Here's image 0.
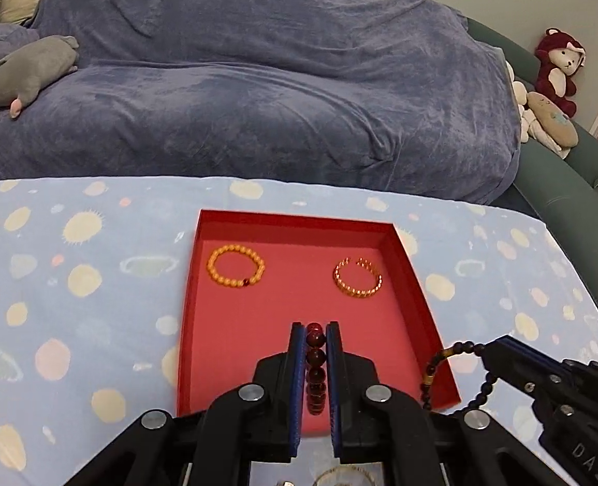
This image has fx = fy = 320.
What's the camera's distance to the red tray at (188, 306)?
0.274m.

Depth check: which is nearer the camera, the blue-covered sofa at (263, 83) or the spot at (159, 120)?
The spot at (159, 120).

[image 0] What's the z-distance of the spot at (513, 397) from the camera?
0.290m.

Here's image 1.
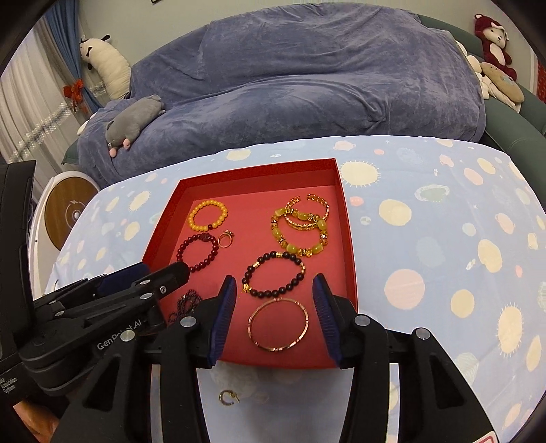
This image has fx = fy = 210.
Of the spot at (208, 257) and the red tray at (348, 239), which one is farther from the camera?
The spot at (208, 257).

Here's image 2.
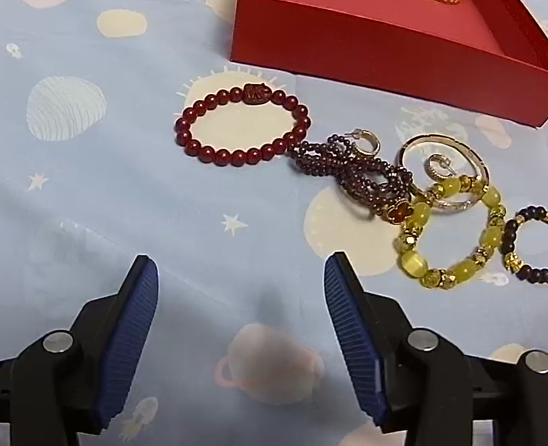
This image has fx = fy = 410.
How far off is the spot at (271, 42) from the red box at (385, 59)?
0.068m.

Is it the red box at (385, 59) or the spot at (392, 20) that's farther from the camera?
The spot at (392, 20).

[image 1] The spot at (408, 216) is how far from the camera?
0.237m.

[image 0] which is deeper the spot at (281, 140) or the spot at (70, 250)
The spot at (281, 140).

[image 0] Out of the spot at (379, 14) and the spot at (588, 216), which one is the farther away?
The spot at (379, 14).

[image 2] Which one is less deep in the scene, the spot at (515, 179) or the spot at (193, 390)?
The spot at (193, 390).

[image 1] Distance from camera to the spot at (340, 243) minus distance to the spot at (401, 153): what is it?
-0.079m.

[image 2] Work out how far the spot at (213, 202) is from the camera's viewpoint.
0.184m.

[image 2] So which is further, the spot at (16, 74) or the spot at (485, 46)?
The spot at (485, 46).

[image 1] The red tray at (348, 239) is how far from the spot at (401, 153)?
0.252m.

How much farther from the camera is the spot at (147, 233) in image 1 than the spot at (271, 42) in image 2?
0.114m.

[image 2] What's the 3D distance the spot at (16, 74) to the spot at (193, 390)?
0.197m.

